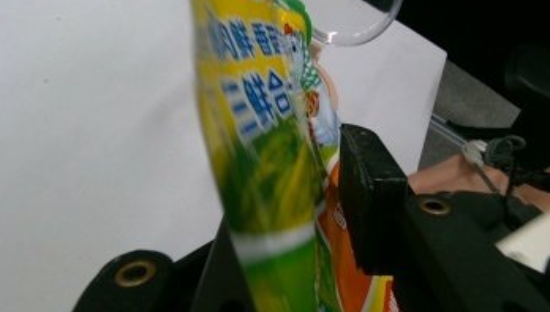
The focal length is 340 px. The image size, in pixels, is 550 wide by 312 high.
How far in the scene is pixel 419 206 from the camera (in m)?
0.073

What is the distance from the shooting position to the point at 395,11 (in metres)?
0.226

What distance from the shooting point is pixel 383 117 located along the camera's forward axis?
0.385m

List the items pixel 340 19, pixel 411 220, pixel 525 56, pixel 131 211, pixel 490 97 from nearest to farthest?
1. pixel 411 220
2. pixel 340 19
3. pixel 131 211
4. pixel 525 56
5. pixel 490 97

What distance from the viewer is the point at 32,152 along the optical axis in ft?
0.868

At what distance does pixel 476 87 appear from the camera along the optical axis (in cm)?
144.0

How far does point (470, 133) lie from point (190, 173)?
137.3 centimetres

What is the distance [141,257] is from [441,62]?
1.624ft

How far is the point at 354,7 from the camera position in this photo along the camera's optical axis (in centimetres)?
23.7

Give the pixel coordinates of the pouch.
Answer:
[261, 141]

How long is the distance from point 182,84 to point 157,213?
12.7cm

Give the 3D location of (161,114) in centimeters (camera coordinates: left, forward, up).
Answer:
(10.1, 30.9, 3.7)

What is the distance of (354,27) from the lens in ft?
0.798

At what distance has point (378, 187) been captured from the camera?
0.248 feet

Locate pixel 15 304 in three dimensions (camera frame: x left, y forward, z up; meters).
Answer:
(0.162, 0.221, -0.093)

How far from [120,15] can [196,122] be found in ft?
0.467

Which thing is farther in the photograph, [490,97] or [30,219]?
[490,97]

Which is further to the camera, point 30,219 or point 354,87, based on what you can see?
point 354,87
